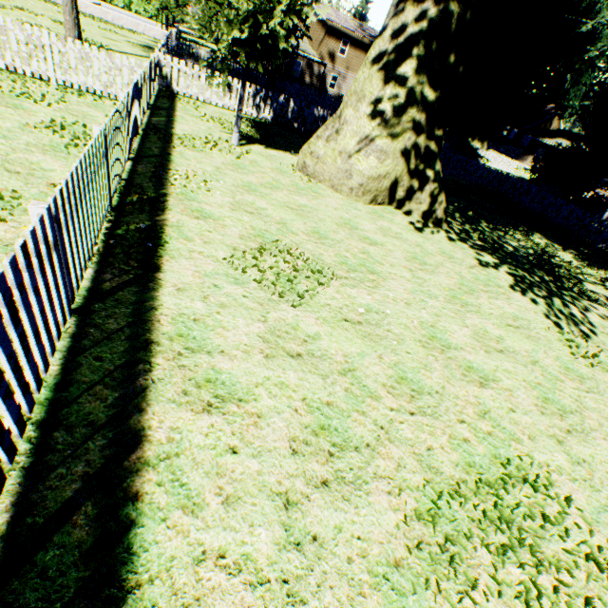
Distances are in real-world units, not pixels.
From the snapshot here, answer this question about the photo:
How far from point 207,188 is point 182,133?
4025 mm

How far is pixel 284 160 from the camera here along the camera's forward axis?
35.4 feet

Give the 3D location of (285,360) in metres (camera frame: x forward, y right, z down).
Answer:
(3.80, -0.23, 0.71)

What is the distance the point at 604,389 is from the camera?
566 cm

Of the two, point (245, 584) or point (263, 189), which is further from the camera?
point (263, 189)

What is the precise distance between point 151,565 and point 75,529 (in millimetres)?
579

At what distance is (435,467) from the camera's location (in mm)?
3305

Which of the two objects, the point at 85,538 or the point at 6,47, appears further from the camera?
the point at 6,47

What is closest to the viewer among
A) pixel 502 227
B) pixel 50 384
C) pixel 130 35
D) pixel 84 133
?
pixel 50 384

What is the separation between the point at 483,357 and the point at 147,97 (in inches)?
469

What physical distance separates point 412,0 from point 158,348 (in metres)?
9.97

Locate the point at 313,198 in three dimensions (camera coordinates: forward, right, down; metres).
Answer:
(8.69, 0.26, -3.03)

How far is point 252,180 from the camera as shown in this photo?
27.0 ft

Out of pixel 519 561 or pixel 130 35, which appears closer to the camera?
pixel 519 561

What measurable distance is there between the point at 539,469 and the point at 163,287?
5303 millimetres

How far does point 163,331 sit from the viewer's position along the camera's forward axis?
357cm

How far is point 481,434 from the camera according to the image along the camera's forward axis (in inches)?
152

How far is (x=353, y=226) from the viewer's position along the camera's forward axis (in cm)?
798

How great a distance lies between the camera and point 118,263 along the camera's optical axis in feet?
13.7

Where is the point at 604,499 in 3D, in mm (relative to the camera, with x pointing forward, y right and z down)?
(3693, 3653, 2372)

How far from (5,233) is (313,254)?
182 inches

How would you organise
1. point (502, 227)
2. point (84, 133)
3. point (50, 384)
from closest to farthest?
point (50, 384) → point (84, 133) → point (502, 227)

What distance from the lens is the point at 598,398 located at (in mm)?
5340
